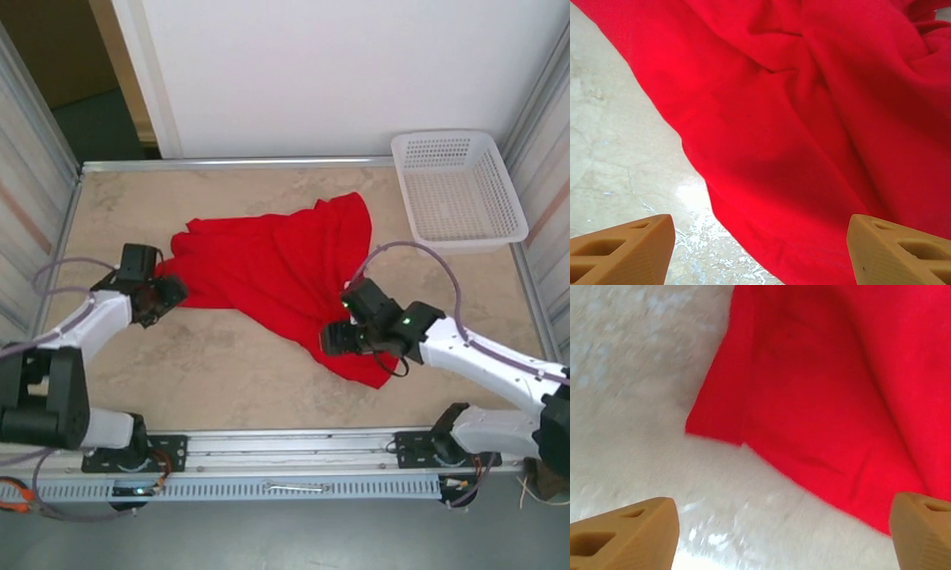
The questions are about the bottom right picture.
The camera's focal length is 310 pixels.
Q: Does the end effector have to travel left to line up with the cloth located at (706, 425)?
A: yes
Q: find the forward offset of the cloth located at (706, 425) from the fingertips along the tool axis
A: around 3.4 cm
